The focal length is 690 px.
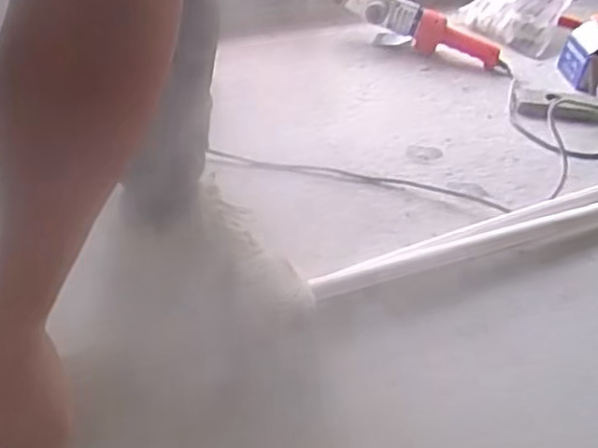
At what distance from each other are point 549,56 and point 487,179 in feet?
1.556

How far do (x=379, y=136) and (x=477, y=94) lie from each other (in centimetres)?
27.4

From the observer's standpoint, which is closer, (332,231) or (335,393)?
(335,393)

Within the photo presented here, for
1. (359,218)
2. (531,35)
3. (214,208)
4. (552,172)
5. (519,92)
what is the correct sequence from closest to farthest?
(214,208) → (359,218) → (552,172) → (519,92) → (531,35)

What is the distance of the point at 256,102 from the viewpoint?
4.326 ft

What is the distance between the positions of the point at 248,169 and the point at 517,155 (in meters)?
0.436

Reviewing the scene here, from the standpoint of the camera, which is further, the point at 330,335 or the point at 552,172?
the point at 552,172

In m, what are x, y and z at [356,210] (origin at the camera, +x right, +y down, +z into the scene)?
(0.080, -0.018, 0.984)

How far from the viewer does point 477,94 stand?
1.278m

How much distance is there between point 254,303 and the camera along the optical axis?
0.667 m

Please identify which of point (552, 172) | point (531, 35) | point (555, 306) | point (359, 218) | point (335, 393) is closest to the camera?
point (335, 393)

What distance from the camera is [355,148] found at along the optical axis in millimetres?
1095

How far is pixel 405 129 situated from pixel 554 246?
1.012 feet

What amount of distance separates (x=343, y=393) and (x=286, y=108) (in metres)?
0.726

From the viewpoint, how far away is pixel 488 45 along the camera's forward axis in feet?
4.660

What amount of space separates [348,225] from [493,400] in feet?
1.001

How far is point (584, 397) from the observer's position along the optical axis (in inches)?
30.45

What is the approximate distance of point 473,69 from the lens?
4.448ft

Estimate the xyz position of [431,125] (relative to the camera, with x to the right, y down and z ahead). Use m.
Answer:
(0.221, -0.165, 1.183)

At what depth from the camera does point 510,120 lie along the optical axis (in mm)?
1214

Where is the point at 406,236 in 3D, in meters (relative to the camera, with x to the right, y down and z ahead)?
(0.142, 0.016, 0.932)

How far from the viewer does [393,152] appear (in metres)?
1.089

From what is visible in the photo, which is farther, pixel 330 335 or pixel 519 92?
pixel 519 92
